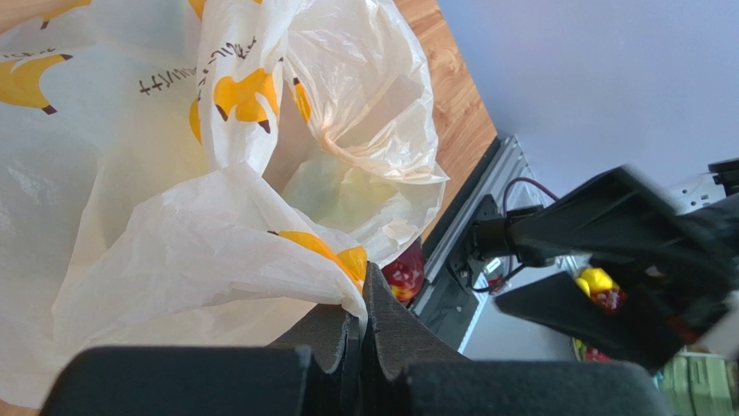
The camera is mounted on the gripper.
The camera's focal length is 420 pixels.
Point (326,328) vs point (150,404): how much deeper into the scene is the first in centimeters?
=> 5.8 centimetres.
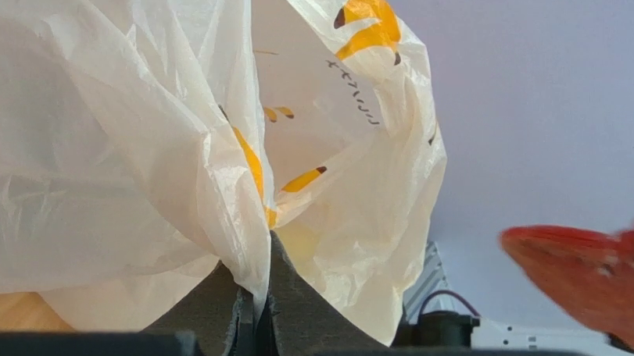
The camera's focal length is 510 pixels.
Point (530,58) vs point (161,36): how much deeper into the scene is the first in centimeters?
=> 74.7 centimetres.
